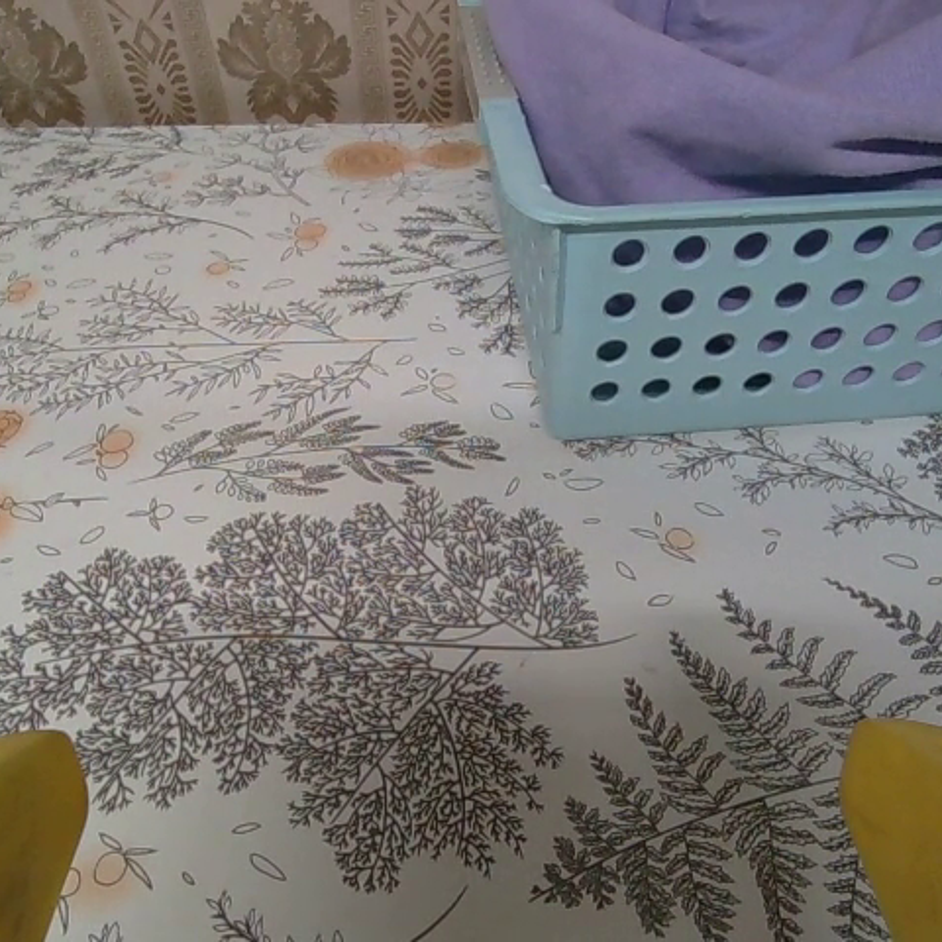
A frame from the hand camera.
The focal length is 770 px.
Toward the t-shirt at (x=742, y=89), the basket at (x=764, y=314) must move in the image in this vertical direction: up.
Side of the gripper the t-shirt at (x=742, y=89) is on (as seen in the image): right
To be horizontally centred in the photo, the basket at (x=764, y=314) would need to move left.
